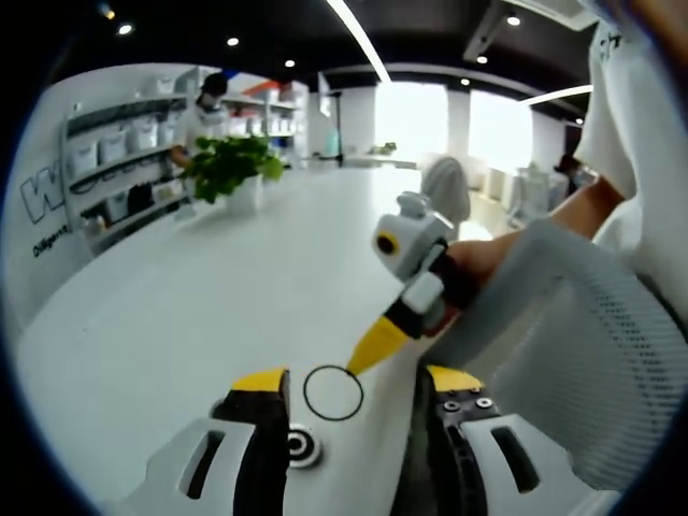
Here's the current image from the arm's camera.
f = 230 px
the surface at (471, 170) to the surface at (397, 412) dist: 212.5 inches
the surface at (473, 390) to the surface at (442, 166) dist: 36.8 inches
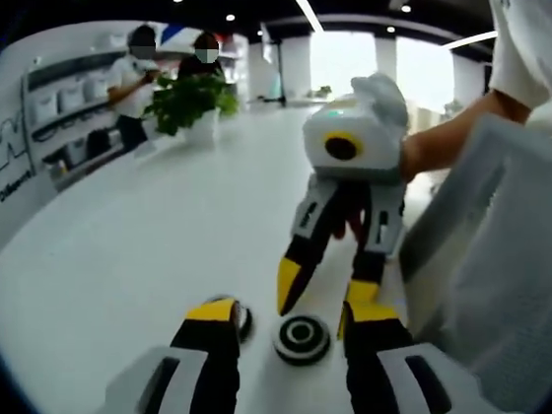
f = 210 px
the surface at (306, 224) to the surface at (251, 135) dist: 28.1 inches
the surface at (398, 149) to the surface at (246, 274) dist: 7.3 inches
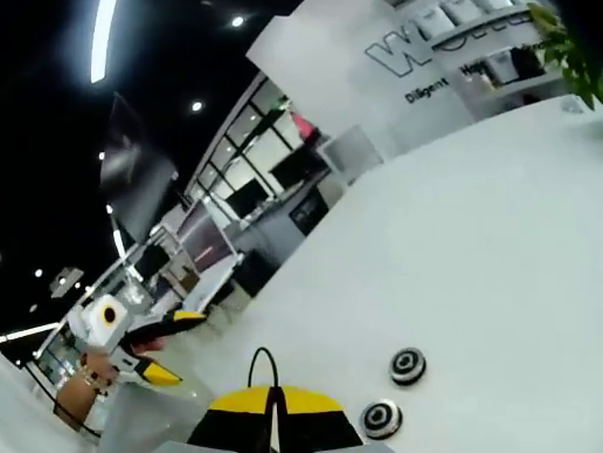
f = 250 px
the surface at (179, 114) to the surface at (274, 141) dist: 63.2 inches
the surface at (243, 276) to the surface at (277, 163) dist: 75.9 inches
